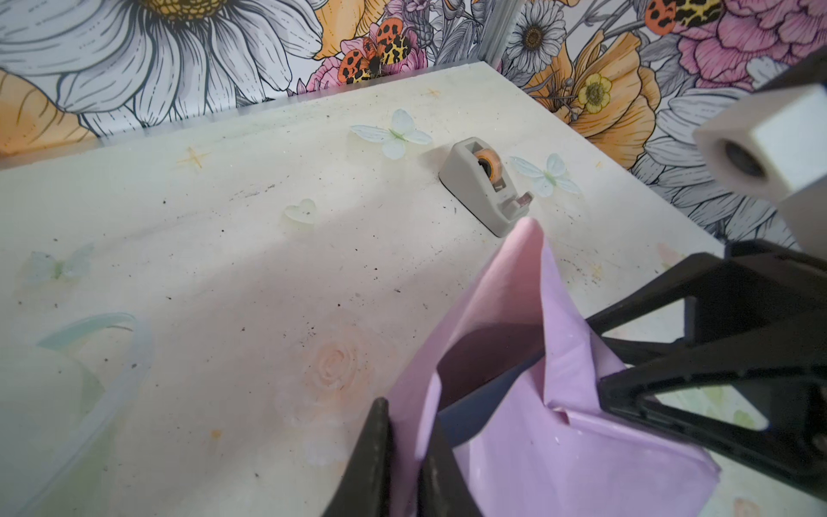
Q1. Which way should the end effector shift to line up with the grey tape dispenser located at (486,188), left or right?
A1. Right

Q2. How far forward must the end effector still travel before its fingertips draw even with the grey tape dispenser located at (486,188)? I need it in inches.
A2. 10.9 inches

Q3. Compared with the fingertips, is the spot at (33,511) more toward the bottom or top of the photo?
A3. Bottom

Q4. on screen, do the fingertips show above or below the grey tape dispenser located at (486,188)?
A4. Below

